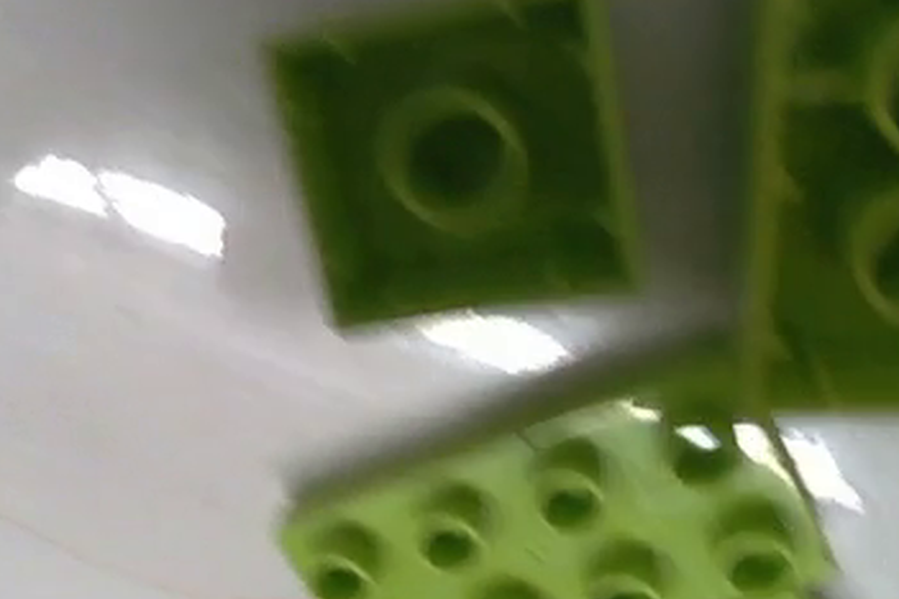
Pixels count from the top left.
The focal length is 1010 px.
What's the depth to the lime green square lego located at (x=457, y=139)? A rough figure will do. Close to 4 inches.
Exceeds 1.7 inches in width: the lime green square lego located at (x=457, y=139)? No
